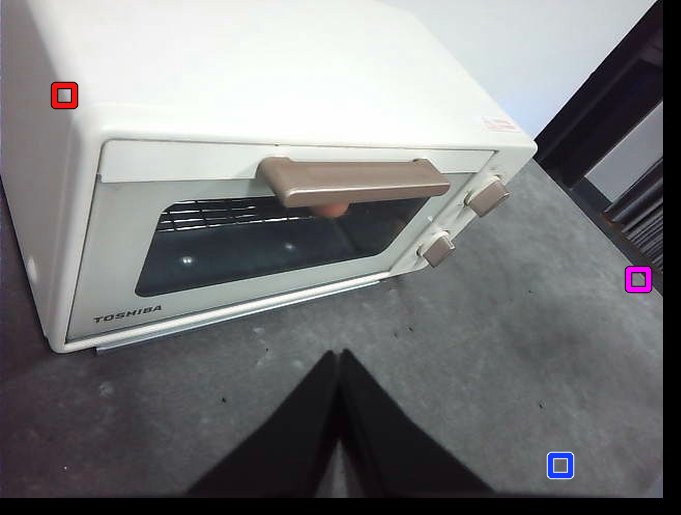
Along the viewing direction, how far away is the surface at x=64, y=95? 18.7 centimetres
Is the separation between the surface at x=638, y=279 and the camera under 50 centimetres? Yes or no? No
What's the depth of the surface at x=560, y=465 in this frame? 46.9 centimetres
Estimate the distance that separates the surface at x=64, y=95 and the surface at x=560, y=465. 51.2 centimetres
